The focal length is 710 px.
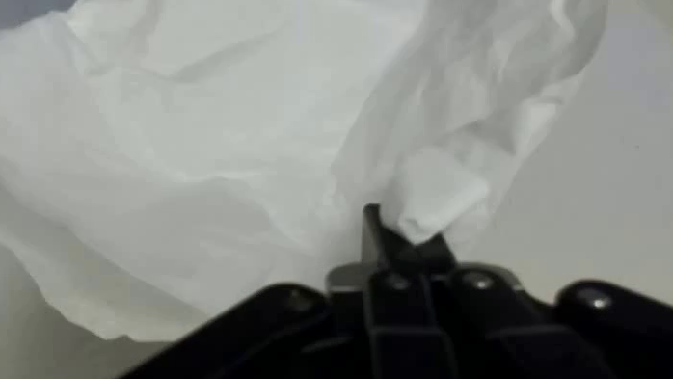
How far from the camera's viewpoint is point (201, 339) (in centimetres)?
10.9

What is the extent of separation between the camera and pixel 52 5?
54.0 centimetres

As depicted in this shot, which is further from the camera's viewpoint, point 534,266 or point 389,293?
point 534,266

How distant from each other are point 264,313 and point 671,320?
65 millimetres

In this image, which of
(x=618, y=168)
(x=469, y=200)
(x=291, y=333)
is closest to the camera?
(x=291, y=333)

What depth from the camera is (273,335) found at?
0.362 ft

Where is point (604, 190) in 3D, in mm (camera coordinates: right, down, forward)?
(265, 0, 733)

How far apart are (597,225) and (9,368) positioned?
1.761 ft

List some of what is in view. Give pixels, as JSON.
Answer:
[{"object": "tissue", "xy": [211, 101]}]

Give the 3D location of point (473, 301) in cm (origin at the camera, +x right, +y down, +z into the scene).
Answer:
(2.3, 1.9, 12.4)

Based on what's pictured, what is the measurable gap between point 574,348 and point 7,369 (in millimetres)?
377

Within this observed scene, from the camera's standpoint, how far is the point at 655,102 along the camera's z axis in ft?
2.78

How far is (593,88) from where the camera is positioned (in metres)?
0.81

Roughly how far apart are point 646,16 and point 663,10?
4.7 centimetres

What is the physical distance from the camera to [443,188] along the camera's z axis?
0.525 feet

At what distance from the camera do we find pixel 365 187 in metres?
0.19

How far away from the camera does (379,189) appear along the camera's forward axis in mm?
182

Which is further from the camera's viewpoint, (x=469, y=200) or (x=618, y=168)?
(x=618, y=168)
